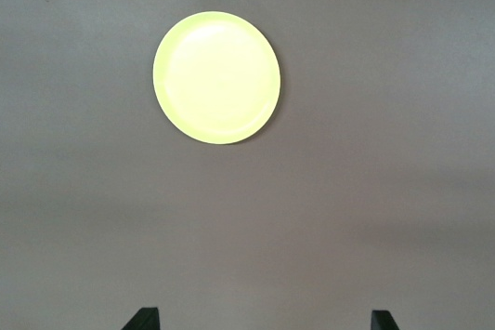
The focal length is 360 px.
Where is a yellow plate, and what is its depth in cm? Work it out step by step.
Position in the image: (214, 71)
Edges: (216, 12), (216, 143)
Size in pixels = 143 - 12 = 131 px
Real size: about 18.5 cm
Distance = focal length * real size / size in pixels = 360 * 18.5 / 131 = 50.8 cm
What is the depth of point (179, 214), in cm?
59.4
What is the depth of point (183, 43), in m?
0.52
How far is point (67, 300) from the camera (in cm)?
64.3
